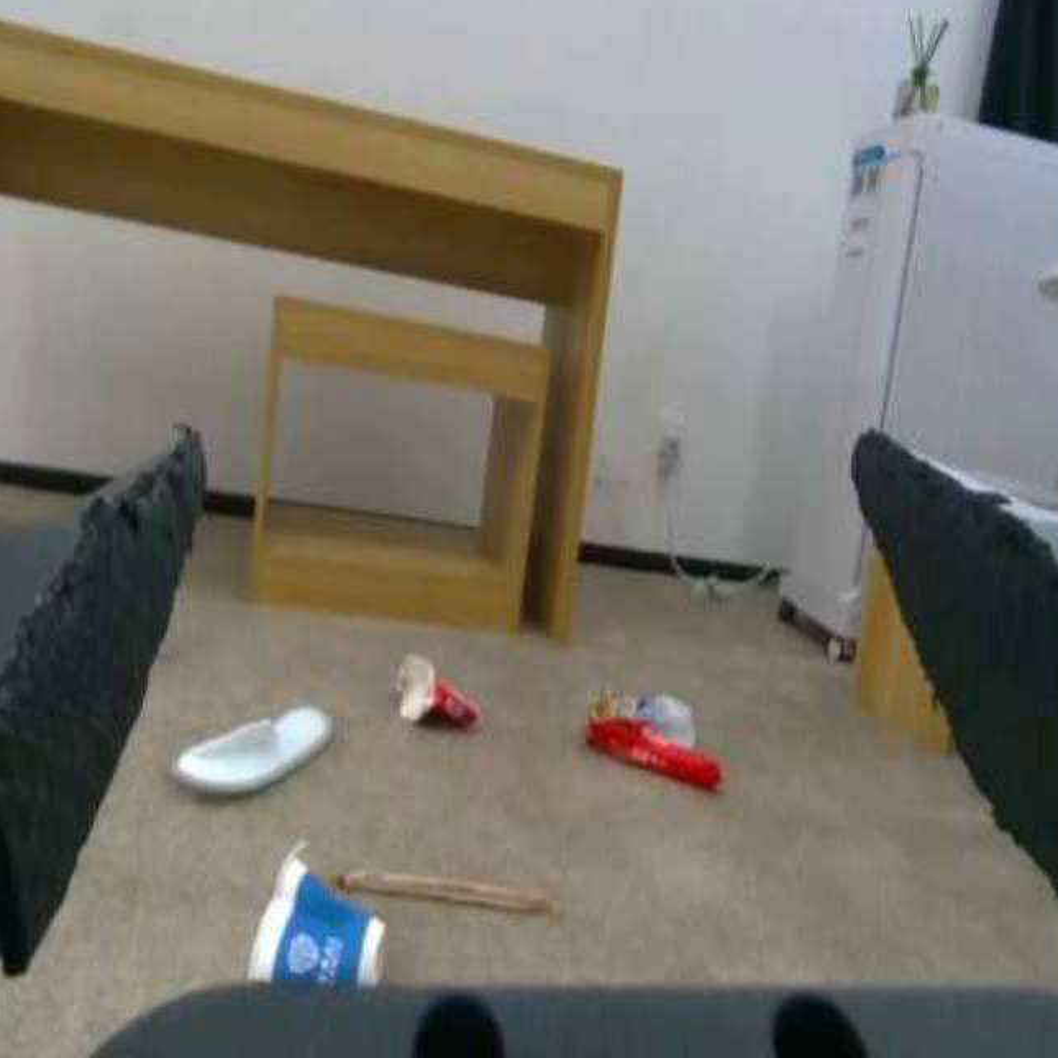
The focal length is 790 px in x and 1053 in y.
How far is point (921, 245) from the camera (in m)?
1.79
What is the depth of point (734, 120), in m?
2.27
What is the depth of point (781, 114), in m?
2.29
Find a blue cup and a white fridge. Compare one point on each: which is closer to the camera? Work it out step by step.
Blue cup: at (317, 943), depth: about 72.1 cm
White fridge: at (945, 355), depth: about 182.5 cm
Comparison: 72.1 < 182.5
Answer: blue cup
